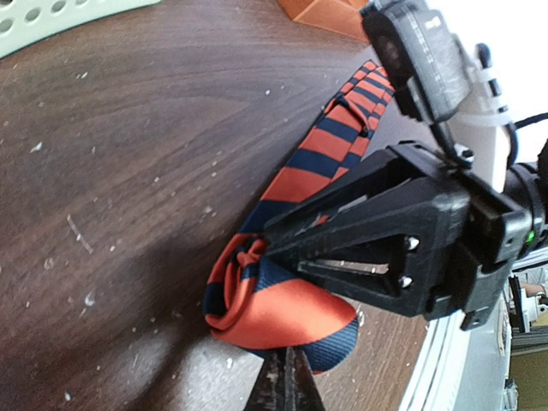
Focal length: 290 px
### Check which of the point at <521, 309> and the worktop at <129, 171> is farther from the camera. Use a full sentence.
Between the point at <521, 309> and the worktop at <129, 171>, the more distant from the lens is the point at <521, 309>.

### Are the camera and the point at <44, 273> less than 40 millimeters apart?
nope

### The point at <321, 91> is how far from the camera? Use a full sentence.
The distance from the camera to the point at <321, 91> is 259 millimeters.

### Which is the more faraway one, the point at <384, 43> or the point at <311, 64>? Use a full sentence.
Checking the point at <384, 43> against the point at <311, 64>, the farther from the camera turns out to be the point at <311, 64>.

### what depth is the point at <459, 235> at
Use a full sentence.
Along the camera's viewing axis, the point at <459, 235> is 101 millimeters out.

